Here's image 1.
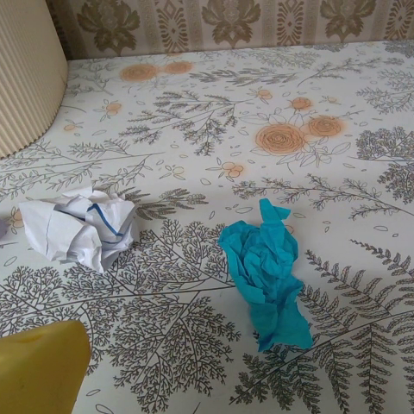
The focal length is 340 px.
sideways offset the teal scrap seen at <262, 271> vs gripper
0.005 m to the right
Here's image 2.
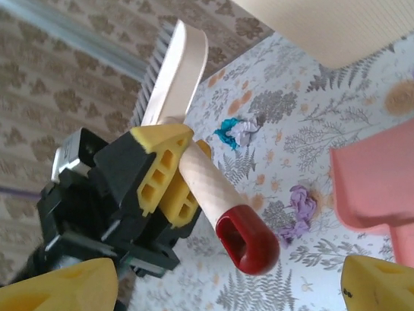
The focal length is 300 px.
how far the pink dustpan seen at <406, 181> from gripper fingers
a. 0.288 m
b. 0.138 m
a. 0.288 m
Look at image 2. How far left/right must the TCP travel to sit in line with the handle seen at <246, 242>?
0.009 m to the right
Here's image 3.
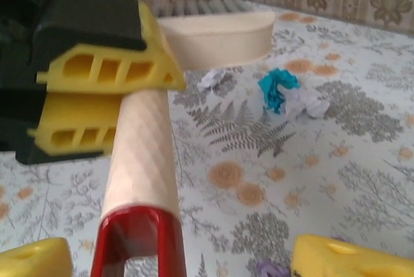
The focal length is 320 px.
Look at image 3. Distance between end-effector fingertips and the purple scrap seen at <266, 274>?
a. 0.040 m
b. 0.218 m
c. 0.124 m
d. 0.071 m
b. 0.218 m
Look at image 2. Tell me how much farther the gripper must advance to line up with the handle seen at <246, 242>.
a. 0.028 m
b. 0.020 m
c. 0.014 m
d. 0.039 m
d. 0.039 m
